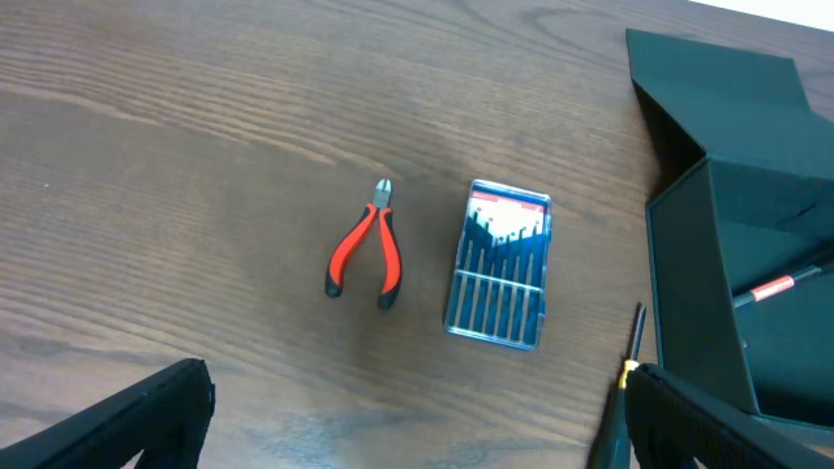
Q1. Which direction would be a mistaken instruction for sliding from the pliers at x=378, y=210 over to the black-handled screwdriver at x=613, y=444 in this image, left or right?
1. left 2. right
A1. 1. left

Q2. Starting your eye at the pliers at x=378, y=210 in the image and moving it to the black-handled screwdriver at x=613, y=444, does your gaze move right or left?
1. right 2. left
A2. 1. right

